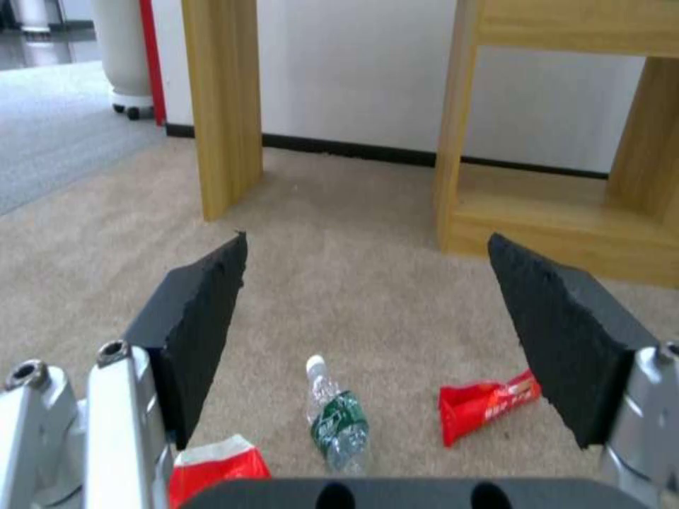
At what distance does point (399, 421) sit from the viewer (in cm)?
52.4

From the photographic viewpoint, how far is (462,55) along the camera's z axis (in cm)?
82.3

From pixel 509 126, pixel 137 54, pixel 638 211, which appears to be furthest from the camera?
pixel 137 54

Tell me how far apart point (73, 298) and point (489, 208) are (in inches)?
38.26

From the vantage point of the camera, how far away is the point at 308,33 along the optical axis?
1.37m

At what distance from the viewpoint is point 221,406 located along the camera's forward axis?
53.4 centimetres

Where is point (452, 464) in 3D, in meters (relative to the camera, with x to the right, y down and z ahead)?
(0.158, 0.220, 0.475)

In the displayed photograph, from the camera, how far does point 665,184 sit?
0.86 meters

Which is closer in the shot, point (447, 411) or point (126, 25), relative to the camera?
point (447, 411)

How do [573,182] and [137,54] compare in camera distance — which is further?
[137,54]

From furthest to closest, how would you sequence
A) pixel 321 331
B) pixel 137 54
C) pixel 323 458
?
pixel 137 54
pixel 321 331
pixel 323 458

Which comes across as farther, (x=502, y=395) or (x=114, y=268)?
(x=114, y=268)

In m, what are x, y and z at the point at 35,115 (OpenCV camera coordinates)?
(-1.636, -0.564, 1.834)

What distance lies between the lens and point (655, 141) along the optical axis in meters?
0.90

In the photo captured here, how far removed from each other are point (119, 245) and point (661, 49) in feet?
4.09

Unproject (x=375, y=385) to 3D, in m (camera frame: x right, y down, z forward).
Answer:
(0.060, 0.164, 0.572)

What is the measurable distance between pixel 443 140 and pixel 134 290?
86.5 centimetres

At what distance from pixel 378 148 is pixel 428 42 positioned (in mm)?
357

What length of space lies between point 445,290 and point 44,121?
207.7 cm

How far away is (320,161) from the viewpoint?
143.2 centimetres

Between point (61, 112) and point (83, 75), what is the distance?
1298mm

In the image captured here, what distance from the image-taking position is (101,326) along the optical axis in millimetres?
648

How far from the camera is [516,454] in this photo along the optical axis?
0.49m
